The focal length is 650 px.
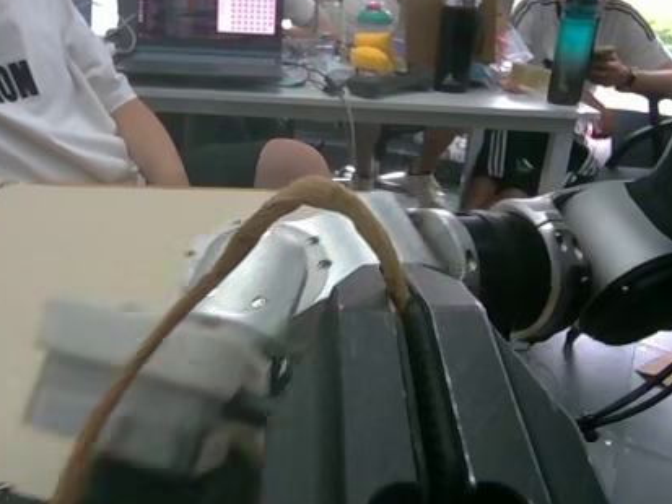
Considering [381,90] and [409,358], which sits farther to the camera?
[381,90]

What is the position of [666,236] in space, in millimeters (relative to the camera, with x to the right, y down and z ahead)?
(162, -8, 317)

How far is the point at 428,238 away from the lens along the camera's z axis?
300 millimetres

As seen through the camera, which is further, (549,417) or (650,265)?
(650,265)

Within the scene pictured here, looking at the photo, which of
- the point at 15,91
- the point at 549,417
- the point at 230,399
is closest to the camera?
the point at 549,417

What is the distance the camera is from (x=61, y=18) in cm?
91.4

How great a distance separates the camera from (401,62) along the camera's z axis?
1207 mm

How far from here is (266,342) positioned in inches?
6.08

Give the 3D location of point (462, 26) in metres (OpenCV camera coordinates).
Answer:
(0.220, -0.393, 1.115)

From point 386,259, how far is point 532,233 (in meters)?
0.256

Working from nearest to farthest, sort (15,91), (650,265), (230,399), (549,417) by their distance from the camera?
(549,417), (230,399), (650,265), (15,91)

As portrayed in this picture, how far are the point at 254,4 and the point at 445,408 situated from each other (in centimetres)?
110.5

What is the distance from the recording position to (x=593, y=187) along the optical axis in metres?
0.348

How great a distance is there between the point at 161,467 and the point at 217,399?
2.1cm

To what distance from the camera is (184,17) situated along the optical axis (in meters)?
1.065

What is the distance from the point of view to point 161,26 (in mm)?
1070

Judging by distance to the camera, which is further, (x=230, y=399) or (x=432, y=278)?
(x=230, y=399)

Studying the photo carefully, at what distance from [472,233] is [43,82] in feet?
2.521

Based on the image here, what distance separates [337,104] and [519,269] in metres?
0.798

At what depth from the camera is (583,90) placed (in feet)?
3.590

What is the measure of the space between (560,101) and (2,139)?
0.873 meters

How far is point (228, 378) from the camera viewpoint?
154 millimetres

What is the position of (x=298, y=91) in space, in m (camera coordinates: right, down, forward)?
(-0.065, -0.275, 1.096)
